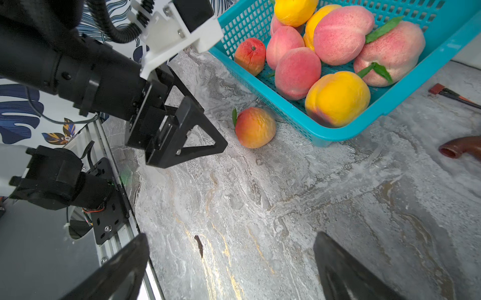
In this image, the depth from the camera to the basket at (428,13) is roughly 0.233 m.
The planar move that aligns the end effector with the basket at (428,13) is 0.269 m to the right and 0.139 m up.
